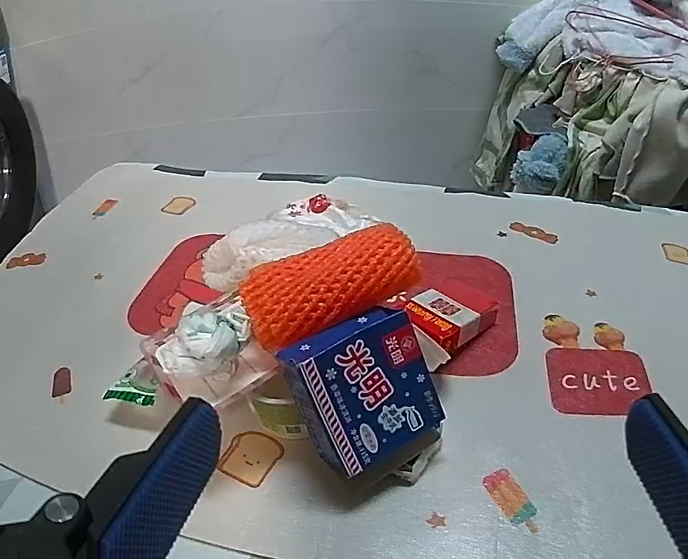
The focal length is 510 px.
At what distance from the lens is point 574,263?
52.9 centimetres

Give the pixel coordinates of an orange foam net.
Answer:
(331,280)

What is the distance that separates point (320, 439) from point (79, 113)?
1.333 meters

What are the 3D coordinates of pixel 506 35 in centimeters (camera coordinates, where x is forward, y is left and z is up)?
(112.9, -39.6, 62.1)

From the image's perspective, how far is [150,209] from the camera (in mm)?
663

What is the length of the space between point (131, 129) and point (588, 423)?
4.403 ft

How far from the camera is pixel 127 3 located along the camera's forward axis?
1087 millimetres

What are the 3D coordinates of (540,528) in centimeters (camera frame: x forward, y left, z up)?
(29.0, -12.4, -16.9)

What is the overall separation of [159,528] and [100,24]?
139.3 centimetres

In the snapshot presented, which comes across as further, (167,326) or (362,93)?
(362,93)

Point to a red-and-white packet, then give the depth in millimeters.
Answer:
[454, 315], 423 millimeters

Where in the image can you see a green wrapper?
(131, 385)

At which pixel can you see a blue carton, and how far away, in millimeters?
(366, 391), 306 millimeters

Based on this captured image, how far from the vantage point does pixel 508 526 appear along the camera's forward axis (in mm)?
295

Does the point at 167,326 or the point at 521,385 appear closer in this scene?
the point at 521,385

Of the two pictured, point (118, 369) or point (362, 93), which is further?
point (362, 93)

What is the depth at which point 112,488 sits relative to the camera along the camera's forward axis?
83 millimetres

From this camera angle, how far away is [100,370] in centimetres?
42.8

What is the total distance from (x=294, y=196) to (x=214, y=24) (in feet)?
2.473

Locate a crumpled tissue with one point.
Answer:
[201,340]

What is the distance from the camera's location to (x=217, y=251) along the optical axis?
0.451 m

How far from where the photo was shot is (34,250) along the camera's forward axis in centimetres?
58.6
